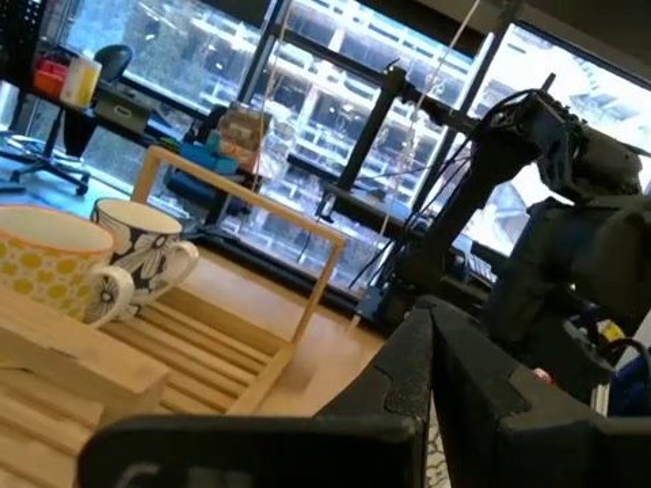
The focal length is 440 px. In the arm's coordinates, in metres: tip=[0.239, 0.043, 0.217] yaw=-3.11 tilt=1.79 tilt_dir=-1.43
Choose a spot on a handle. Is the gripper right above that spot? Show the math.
Handle: at (106, 271)
Spot straight below the gripper: below the image
Error right in the image ≈ -0.203 m
Error up in the image ≈ 0.237 m
Image right, in the arm's axes = (cos(yaw), sin(yaw)) = (cos(-3.11), sin(-3.11)) = (-1.000, -0.032)
Image up, in the arm's axes = (-sin(yaw), cos(yaw)) = (0.032, -1.000)
Move = error right × image right + error up × image up = -0.203 × (-1.000, -0.032) + 0.237 × (0.032, -1.000) = (0.211, -0.231) m
Goal = tip + move = (0.239, 0.043) + (0.211, -0.231) = (0.450, -0.188) m
Length of the move = √(0.211² + (-0.231)²) = 0.313 m
Lined up (within 0.02 m)? 0.313 ≥ 0.02, so no
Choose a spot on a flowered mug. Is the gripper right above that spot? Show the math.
Flowered mug: at (44, 251)
Spot straight below the gripper: below the image
Error right in the image ≈ -0.227 m
Error up in the image ≈ 0.196 m
Image right, in the arm's axes = (cos(yaw), sin(yaw)) = (cos(-3.11), sin(-3.11)) = (-1.000, -0.032)
Image up, in the arm's axes = (-sin(yaw), cos(yaw)) = (0.032, -1.000)
Move = error right × image right + error up × image up = -0.227 × (-1.000, -0.032) + 0.196 × (0.032, -1.000) = (0.233, -0.189) m
Goal = tip + move = (0.239, 0.043) + (0.233, -0.189) = (0.472, -0.146) m
Length of the move = √(0.233² + (-0.189)²) = 0.300 m
Lined up (within 0.02 m)? 0.300 ≥ 0.02, so no
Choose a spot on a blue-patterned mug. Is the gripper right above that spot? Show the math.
Blue-patterned mug: at (158, 258)
Spot straight below the gripper: below the image
Error right in the image ≈ -0.211 m
Error up in the image ≈ 0.334 m
Image right, in the arm's axes = (cos(yaw), sin(yaw)) = (cos(-3.11), sin(-3.11)) = (-1.000, -0.032)
Image up, in the arm's axes = (-sin(yaw), cos(yaw)) = (0.032, -1.000)
Move = error right × image right + error up × image up = -0.211 × (-1.000, -0.032) + 0.334 × (0.032, -1.000) = (0.222, -0.327) m
Goal = tip + move = (0.239, 0.043) + (0.222, -0.327) = (0.461, -0.284) m
Length of the move = √(0.222² + (-0.327)²) = 0.395 m
Lined up (within 0.02 m)? 0.395 ≥ 0.02, so no
